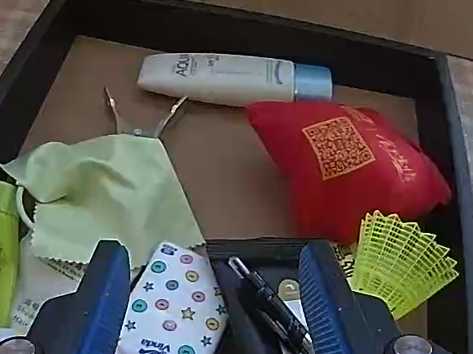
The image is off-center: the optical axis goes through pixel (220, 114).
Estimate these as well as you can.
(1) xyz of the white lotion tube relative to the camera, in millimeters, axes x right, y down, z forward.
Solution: (-6, -31, 363)
